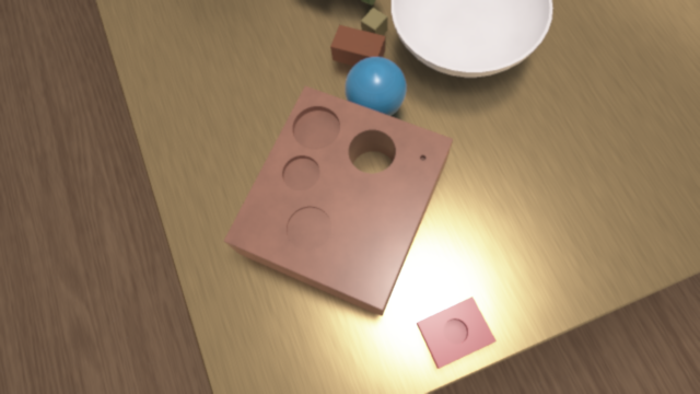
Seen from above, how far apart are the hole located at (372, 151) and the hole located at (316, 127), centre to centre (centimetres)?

6.5

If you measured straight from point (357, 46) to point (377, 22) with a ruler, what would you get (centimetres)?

4.2

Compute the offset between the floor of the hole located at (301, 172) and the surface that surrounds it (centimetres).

0.8

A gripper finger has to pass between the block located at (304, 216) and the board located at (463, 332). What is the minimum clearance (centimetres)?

3.3

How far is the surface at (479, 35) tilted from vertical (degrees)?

90

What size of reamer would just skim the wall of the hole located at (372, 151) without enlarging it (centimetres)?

4.9

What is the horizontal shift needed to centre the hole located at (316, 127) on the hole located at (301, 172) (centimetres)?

5.3

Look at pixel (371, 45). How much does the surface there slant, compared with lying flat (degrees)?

0

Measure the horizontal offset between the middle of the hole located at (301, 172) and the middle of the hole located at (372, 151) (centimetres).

7.6

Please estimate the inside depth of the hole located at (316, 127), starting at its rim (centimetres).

1.0

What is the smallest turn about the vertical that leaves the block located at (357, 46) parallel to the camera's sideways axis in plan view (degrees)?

19

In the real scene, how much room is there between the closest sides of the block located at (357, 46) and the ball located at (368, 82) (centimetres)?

1.0

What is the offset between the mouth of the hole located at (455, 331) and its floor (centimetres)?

1.0

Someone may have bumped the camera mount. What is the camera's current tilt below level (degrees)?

70

